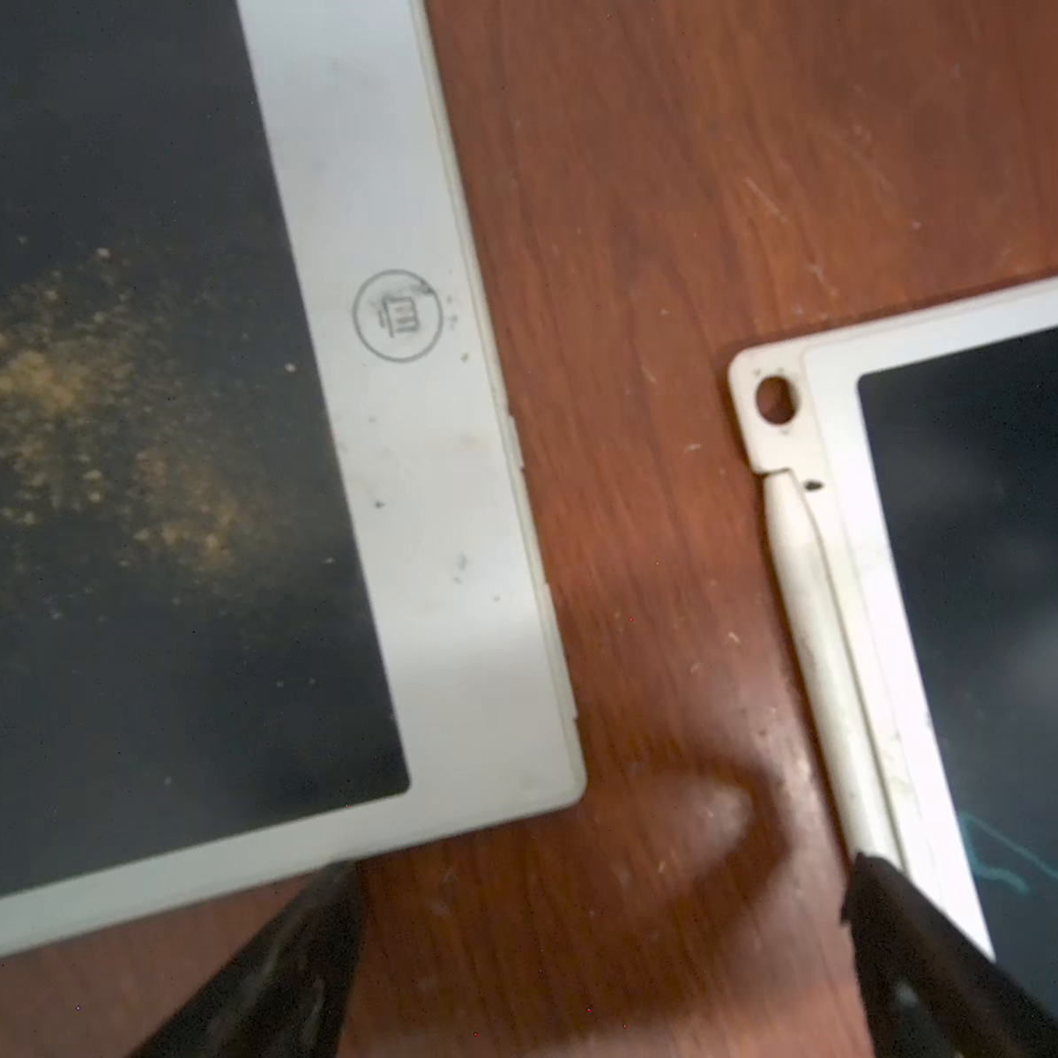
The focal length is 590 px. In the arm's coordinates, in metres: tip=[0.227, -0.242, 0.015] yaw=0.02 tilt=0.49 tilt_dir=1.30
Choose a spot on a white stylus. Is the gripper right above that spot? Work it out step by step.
White stylus: pixel (830, 642)
Where the gripper would land: (605, 866)
Gap right in the picture: about 0.040 m
Gap up in the picture: about 0.034 m
Picture right, in the arm's axes = (cos(yaw), sin(yaw)) = (cos(0.02), sin(0.02)) = (1.000, 0.020)
Picture up, in the arm's axes = (-sin(yaw), cos(yaw)) = (-0.020, 1.000)
Move = gap right * picture right + gap up * picture up = 0.040 * (1.000, 0.020) + 0.034 * (-0.020, 1.000) = (0.039, 0.035) m
Goal = tip + move = (0.227, -0.242) + (0.039, 0.035) = (0.266, -0.207) m
Distance to move = sqrt(0.039^2 + 0.035^2) = 0.052 m
Lined up (within 0.02 m)? 0.052 >= 0.02, so no
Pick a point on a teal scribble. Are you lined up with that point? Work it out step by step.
Teal scribble: pixel (1031, 852)
Where the gripper would land: (605, 866)
Gap right in the picture: about 0.080 m
Gap up in the picture: about -0.004 m
Picture right, in the arm's axes = (cos(yaw), sin(yaw)) = (cos(0.02), sin(0.02)) = (1.000, 0.020)
Picture up, in the arm's axes = (-sin(yaw), cos(yaw)) = (-0.020, 1.000)
Move = gap right * picture right + gap up * picture up = 0.080 * (1.000, 0.020) + (-0.004) * (-0.020, 1.000) = (0.080, -0.002) m
Goal = tip + move = (0.227, -0.242) + (0.080, -0.002) = (0.307, -0.244) m
Distance to move = sqrt(0.080^2 + (-0.002)^2) = 0.080 m
Lined up (within 0.02 m)? 0.080 >= 0.02, so no
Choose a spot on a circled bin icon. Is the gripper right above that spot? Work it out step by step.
Circled bin icon: pixel (398, 314)
Where the gripper would land: (605, 866)
Gap right in the picture: about -0.032 m
Gap up in the picture: about 0.085 m
Picture right, in the arm's axes = (cos(yaw), sin(yaw)) = (cos(0.02), sin(0.02)) = (1.000, 0.020)
Picture up, in the arm's axes = (-sin(yaw), cos(yaw)) = (-0.020, 1.000)
Move = gap right * picture right + gap up * picture up = -0.032 * (1.000, 0.020) + 0.085 * (-0.020, 1.000) = (-0.034, 0.084) m
Goal = tip + move = (0.227, -0.242) + (-0.034, 0.084) = (0.193, -0.158) m
Distance to move = sqrt((-0.034)^2 + 0.084^2) = 0.091 m
Lined up (within 0.02 m)? 0.091 >= 0.02, so no
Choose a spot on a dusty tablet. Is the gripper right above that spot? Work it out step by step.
Dusty tablet: pixel (50, 686)
Where the gripper would land: (605, 866)
Gap right in the picture: about -0.082 m
Gap up in the picture: about 0.031 m
Picture right, in the arm's axes = (cos(yaw), sin(yaw)) = (cos(0.02), sin(0.02)) = (1.000, 0.020)
Picture up, in the arm's axes = (-sin(yaw), cos(yaw)) = (-0.020, 1.000)
Move = gap right * picture right + gap up * picture up = -0.082 * (1.000, 0.020) + 0.031 * (-0.020, 1.000) = (-0.083, 0.029) m
Goal = tip + move = (0.227, -0.242) + (-0.083, 0.029) = (0.144, -0.213) m
Distance to move = sqrt((-0.083)^2 + 0.029^2) = 0.088 m
Lined up (within 0.02 m)? 0.088 >= 0.02, so no
